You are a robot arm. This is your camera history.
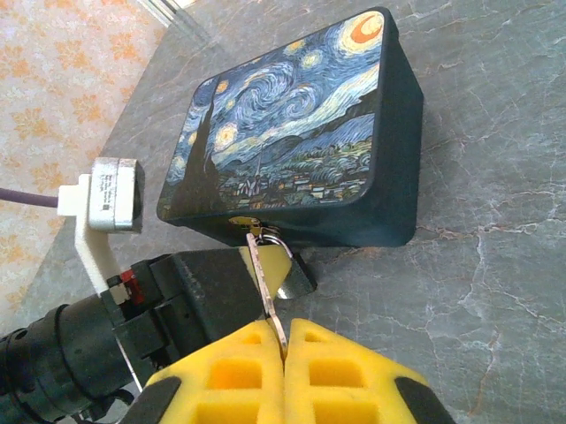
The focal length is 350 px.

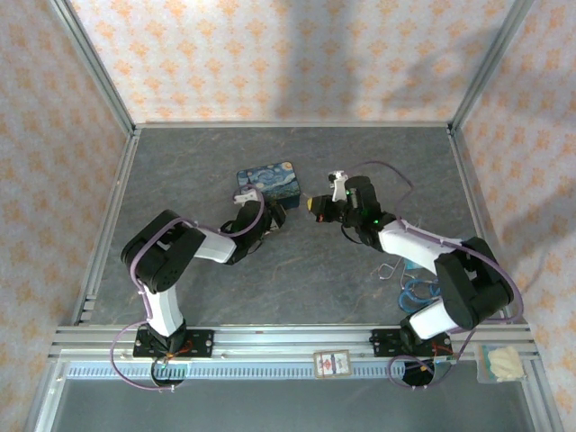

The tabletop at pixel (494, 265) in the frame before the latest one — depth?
18.1 centimeters
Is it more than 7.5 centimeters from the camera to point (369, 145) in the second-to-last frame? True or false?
True
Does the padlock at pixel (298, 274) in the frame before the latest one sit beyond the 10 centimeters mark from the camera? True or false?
True
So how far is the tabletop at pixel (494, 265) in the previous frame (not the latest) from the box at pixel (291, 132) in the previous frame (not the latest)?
13.2 centimeters
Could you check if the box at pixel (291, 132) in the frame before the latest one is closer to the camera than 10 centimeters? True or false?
False
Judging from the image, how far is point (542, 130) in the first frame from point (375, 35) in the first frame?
10.8 centimeters
